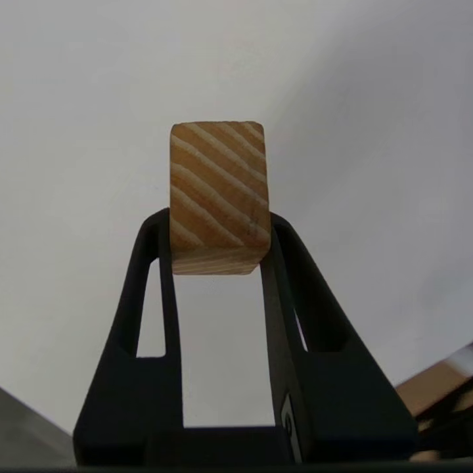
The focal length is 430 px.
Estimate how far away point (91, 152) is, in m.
0.316
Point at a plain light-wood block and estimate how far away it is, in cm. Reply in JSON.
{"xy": [219, 190], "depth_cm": 11.1}
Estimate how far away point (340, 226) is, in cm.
29.3
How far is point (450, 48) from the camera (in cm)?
22.8
